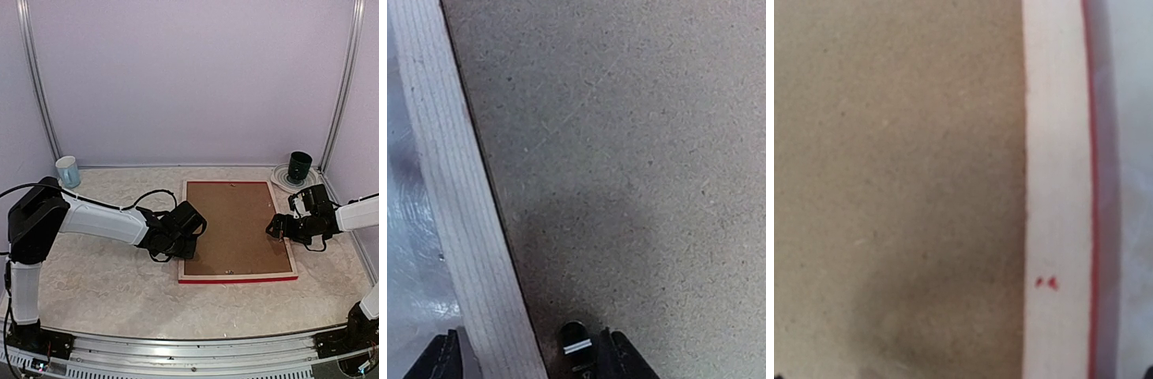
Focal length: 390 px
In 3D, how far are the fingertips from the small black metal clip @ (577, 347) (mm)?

15 mm.

